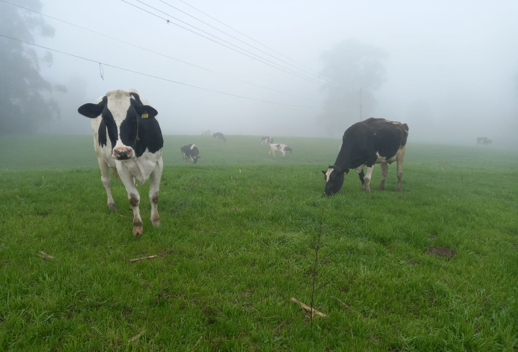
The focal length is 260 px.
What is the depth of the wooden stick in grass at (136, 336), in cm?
252.0
